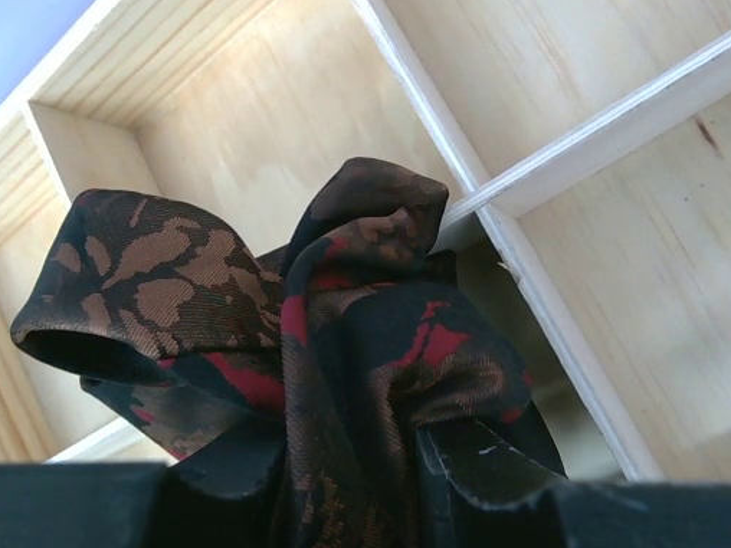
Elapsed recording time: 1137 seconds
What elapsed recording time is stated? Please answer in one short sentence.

The stated elapsed recording time is 1137 seconds.

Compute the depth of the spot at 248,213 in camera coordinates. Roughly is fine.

Maybe 201 millimeters.

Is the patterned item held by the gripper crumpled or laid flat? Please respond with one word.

Crumpled

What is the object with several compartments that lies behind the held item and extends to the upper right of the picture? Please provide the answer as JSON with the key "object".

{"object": "wooden tray"}

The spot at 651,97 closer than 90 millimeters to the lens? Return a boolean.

False

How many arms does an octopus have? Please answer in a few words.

Eight arms

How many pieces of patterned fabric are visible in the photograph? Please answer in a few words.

One piece

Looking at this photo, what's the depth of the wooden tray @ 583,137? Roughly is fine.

About 136 millimeters from the camera.

